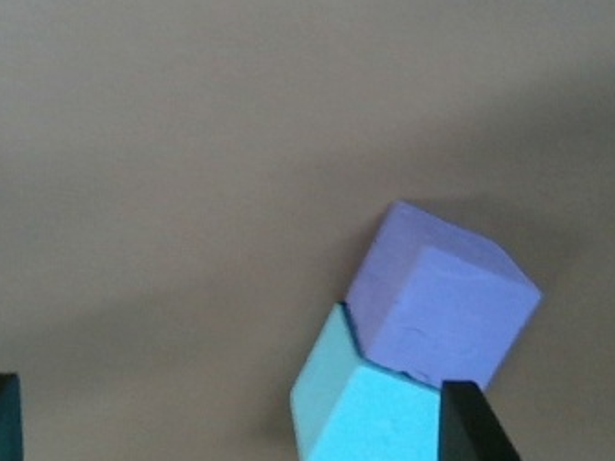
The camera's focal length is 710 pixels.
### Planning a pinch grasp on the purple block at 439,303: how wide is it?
7.8 cm.

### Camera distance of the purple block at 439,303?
30.8 cm.

